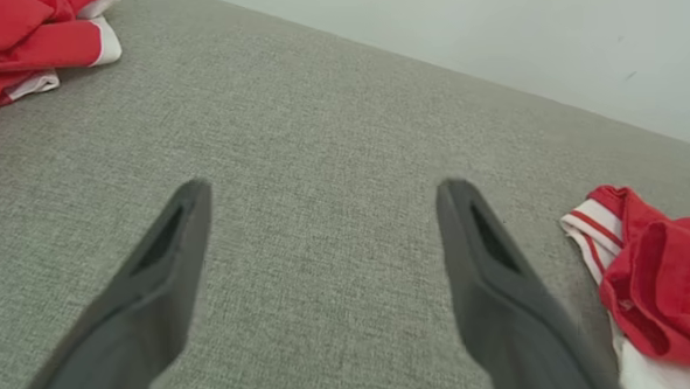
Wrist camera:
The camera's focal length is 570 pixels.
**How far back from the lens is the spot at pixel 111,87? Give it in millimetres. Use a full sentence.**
The estimated depth of the spot at pixel 111,87 from the camera is 287 mm.

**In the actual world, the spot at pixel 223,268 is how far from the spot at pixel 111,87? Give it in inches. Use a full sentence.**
distance from the spot at pixel 223,268 to the spot at pixel 111,87 is roughly 5.2 in

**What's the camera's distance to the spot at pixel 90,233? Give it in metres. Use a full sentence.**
In this image, the depth of the spot at pixel 90,233 is roughly 0.212 m.

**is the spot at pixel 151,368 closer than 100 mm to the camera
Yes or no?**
Yes

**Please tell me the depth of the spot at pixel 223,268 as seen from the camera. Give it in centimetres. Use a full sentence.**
The distance between the lens and the spot at pixel 223,268 is 21.7 cm.

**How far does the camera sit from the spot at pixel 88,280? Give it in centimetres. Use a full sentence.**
The depth of the spot at pixel 88,280 is 19.8 cm.

